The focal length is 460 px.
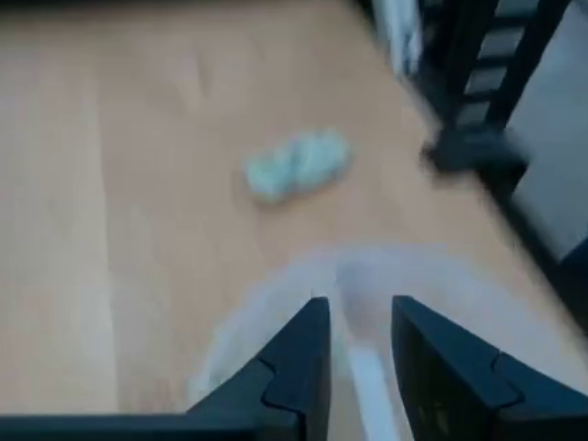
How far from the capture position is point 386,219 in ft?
0.740

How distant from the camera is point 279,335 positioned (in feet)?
0.274

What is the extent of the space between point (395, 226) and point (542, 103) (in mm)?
1554

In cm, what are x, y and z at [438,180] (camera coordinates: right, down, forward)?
(7.8, -2.2, 24.3)

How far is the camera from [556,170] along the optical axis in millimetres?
1307

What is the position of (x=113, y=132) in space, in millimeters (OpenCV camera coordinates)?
(-101, -49, 262)

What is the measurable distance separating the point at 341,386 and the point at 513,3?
0.405 metres

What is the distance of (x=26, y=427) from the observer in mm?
36

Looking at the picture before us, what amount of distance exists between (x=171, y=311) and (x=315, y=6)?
268 mm

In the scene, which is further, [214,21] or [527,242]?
[214,21]

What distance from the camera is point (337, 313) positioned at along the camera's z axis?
19.4cm

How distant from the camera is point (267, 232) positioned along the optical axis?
22.0 centimetres

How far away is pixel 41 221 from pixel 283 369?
0.639 ft

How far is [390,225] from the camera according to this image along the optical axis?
8.81 inches

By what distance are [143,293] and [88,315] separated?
2.3 cm

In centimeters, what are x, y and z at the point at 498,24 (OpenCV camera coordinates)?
(19.4, -18.6, 42.7)

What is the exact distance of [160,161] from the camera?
0.814 feet

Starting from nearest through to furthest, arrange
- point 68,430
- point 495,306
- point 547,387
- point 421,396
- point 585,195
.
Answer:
point 68,430 < point 547,387 < point 421,396 < point 495,306 < point 585,195

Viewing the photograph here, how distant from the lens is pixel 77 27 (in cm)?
32.8

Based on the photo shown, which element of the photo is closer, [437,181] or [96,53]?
[437,181]

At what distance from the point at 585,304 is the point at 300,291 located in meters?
0.128

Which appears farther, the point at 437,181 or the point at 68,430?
the point at 437,181

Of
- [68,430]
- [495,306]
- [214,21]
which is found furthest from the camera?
[214,21]
